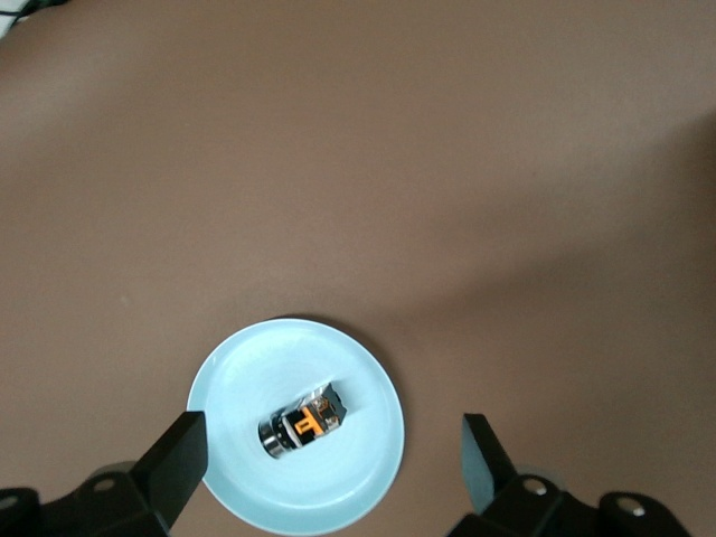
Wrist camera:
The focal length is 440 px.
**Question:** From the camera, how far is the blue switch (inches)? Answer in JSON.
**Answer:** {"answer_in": null}

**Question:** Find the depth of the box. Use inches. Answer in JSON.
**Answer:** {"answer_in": null}

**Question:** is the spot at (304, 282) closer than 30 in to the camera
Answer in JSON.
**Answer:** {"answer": true}

